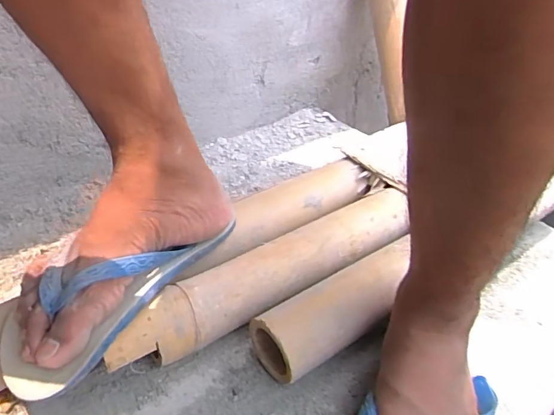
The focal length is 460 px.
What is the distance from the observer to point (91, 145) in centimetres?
62.1

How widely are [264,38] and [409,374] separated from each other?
55.8cm

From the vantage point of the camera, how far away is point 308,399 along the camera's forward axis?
399mm

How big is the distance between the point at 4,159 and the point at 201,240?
29.6 centimetres

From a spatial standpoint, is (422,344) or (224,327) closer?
(422,344)

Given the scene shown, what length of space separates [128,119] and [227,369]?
235 mm

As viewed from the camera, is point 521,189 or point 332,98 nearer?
point 521,189

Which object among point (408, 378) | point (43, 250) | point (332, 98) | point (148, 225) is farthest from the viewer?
point (332, 98)

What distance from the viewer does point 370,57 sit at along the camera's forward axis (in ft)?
2.91

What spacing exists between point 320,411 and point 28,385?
229mm

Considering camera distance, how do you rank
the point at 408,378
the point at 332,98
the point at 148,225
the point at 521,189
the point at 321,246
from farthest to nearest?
the point at 332,98
the point at 321,246
the point at 148,225
the point at 408,378
the point at 521,189

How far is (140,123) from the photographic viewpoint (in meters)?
0.38

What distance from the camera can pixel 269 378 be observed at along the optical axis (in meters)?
0.41

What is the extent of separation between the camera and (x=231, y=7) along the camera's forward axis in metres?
0.66

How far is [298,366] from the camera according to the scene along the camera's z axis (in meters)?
0.38

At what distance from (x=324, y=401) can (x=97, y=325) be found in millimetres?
198

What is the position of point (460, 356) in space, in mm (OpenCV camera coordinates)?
(144, 117, 364)

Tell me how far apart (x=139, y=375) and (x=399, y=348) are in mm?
227

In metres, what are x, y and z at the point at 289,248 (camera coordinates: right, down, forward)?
(0.013, 0.041, 0.463)

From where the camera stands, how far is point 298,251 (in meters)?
0.46

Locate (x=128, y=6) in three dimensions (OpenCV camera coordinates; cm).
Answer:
(-10.6, -14.3, 33.2)

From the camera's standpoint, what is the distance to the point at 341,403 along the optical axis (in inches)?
15.59
